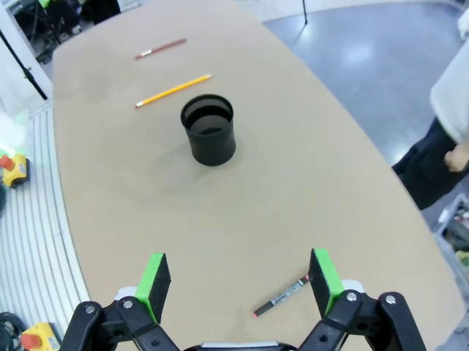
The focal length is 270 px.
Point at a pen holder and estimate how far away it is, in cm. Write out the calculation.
Location: (207, 115)
Opposite edges: (205, 94), (211, 165)
Size in pixels = sqrt((211 - 205)**2 + (165 - 94)**2) = 71 px
Physical size ~ 12.3 cm
Depth = focal length * physical size / size in pixels = 270 * 12.3 / 71 = 46.8 cm
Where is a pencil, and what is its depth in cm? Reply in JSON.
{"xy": [202, 78], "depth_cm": 55.4}
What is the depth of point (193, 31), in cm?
63.9
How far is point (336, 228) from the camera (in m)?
0.423
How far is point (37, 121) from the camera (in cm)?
71.6
